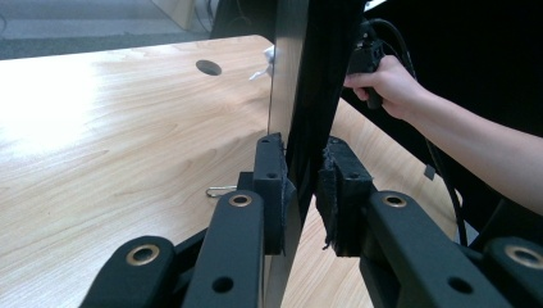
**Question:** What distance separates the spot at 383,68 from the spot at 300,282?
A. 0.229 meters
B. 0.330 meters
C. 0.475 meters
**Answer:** B.

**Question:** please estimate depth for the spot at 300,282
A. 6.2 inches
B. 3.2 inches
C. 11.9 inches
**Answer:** C.

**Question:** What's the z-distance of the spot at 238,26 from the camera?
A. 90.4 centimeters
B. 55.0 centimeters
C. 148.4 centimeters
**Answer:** C.

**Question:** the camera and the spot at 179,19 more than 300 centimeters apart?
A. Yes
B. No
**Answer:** B.

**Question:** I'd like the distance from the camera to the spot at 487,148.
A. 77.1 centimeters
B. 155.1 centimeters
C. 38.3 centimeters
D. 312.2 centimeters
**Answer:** C.

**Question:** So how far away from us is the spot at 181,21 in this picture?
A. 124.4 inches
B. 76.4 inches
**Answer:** B.

